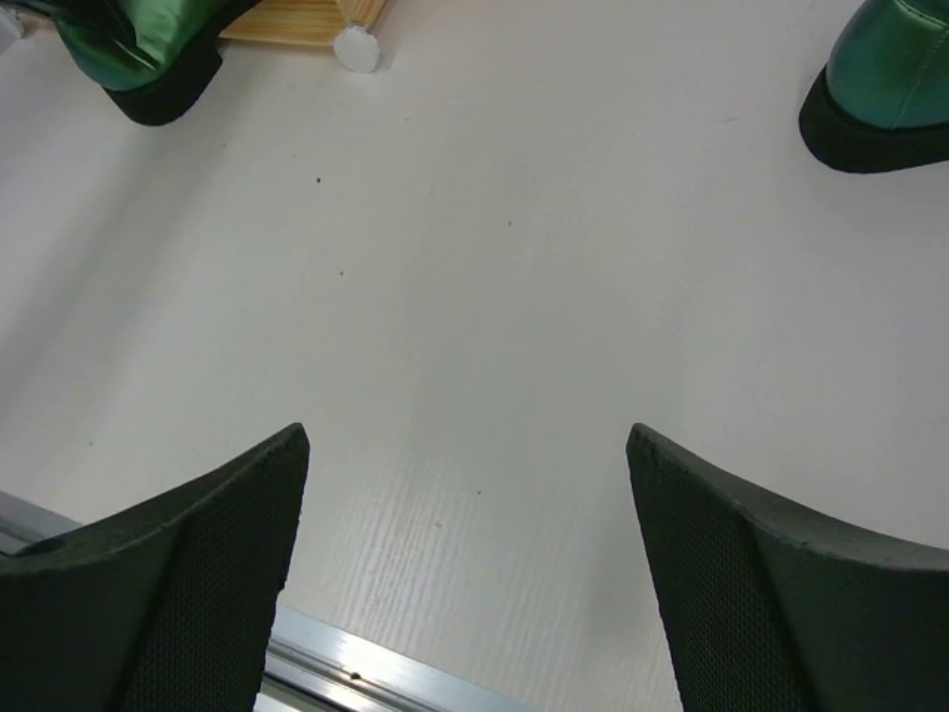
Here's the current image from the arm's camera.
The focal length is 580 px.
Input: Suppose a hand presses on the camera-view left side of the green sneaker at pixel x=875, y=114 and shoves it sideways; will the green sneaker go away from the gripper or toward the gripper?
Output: away from the gripper
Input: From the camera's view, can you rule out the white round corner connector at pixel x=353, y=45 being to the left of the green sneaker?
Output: no
